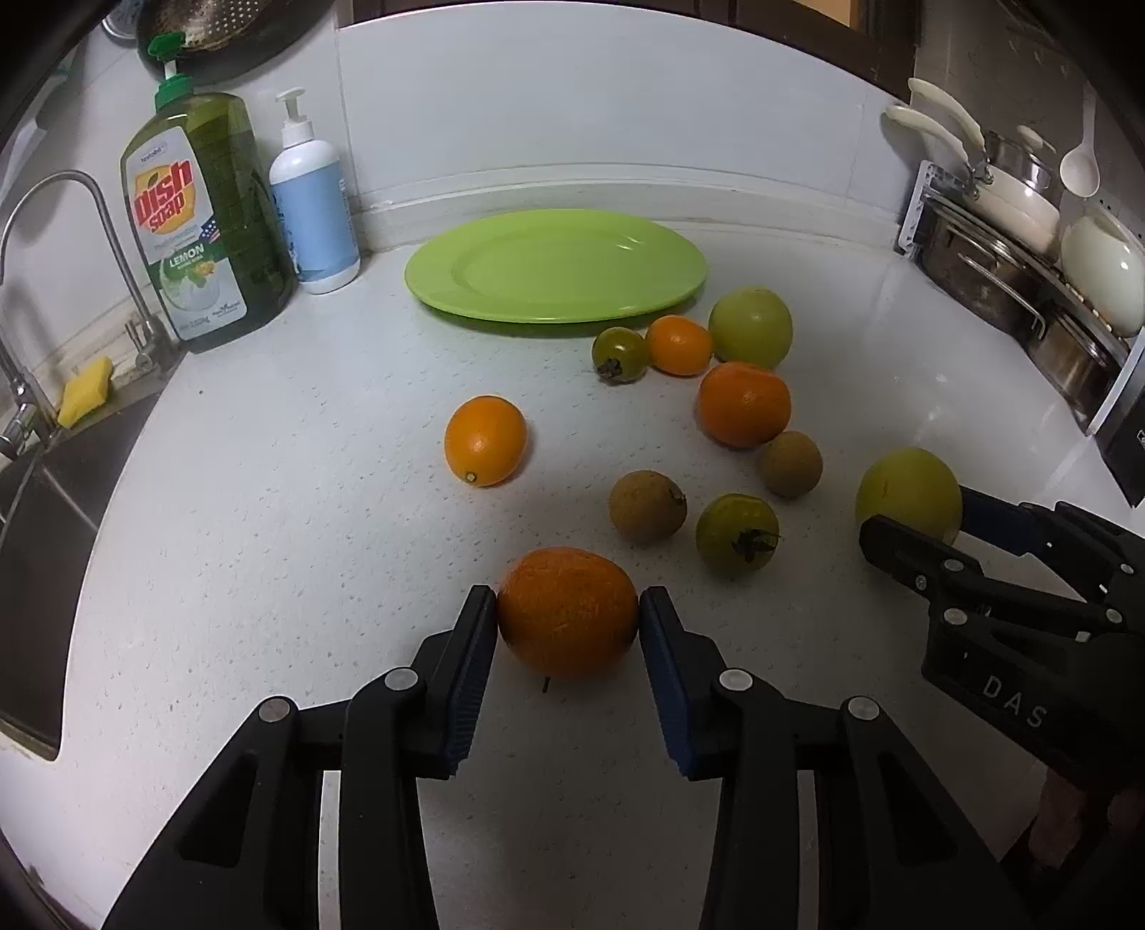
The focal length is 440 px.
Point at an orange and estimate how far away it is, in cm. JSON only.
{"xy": [566, 605], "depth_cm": 10.6}
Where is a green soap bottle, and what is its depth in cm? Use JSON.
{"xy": [244, 288], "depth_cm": 25.1}
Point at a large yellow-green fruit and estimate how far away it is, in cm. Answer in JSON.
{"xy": [749, 324], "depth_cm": 20.6}
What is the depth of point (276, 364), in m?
0.245
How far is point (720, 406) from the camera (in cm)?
17.5
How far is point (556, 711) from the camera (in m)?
0.124
